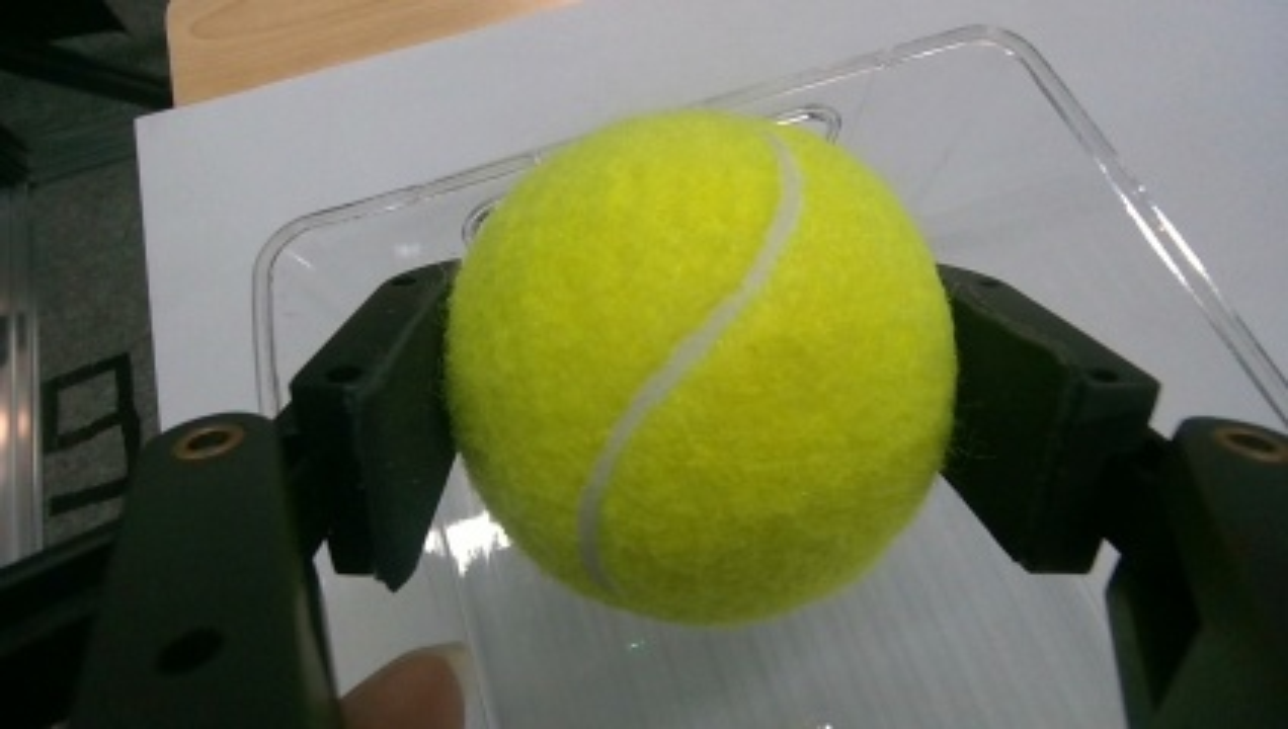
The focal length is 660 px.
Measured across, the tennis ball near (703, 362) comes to 6.7 centimeters.
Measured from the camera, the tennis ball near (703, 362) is 7.2 centimeters away.
